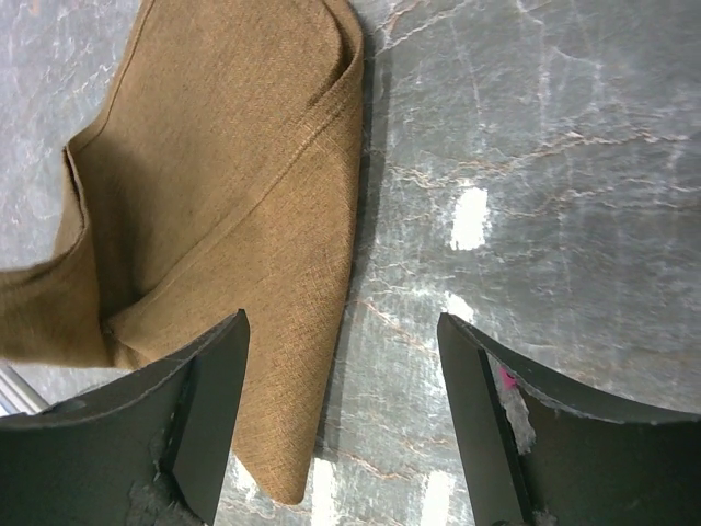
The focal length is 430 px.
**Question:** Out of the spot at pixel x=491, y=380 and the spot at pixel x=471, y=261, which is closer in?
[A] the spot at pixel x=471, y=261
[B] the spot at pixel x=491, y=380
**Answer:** B

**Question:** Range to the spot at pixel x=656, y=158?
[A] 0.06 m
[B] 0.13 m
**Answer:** B

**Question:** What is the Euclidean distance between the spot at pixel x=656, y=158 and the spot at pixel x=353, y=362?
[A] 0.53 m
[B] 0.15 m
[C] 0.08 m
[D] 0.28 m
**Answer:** B

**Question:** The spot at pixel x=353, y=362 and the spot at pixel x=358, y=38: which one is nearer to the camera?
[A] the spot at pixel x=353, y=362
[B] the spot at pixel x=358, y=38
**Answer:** B

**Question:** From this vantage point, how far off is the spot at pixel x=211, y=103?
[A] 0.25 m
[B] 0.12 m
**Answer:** A

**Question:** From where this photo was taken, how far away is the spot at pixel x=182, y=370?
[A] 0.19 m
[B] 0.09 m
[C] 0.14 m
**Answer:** B

